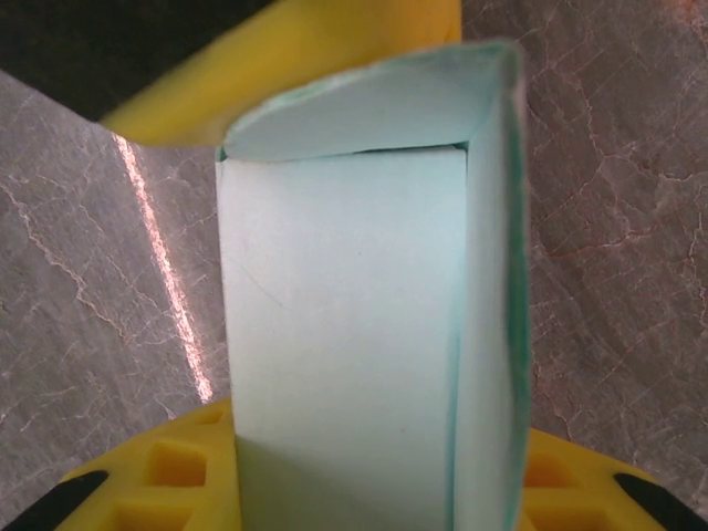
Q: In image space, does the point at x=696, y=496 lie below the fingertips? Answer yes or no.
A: yes
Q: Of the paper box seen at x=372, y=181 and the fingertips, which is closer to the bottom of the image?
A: the fingertips
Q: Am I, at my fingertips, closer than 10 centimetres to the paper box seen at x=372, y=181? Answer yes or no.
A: yes
